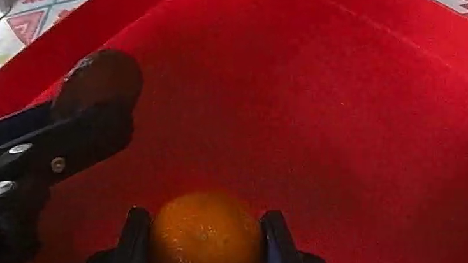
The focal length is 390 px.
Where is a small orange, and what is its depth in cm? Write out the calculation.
Pixel: (206, 253)
Opposite edges: (149, 248), (263, 248)
Apparent span = 263 - 149 = 114 px
Physical span ≈ 3.2 cm
Depth = focal length · physical span / apparent span = 390 · 3.2 / 114 = 10.9 cm
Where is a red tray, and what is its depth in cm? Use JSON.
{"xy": [305, 86], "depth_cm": 18.6}
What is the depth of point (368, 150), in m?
0.159
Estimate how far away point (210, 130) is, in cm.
18.5
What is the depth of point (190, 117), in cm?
19.2
